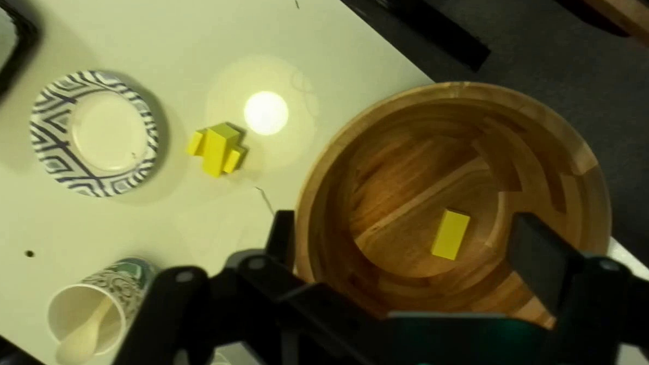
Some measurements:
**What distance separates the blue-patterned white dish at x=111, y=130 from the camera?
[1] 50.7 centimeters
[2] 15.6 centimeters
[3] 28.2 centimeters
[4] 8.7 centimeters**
1

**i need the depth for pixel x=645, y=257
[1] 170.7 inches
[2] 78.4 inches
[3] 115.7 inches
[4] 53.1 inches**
4

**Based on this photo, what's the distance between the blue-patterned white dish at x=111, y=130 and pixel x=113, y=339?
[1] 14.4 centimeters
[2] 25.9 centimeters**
2

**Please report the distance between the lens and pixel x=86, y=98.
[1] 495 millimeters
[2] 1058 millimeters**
1

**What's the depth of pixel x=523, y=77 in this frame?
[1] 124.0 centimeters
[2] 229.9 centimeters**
1

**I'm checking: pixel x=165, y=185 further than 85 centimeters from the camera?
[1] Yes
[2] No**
2

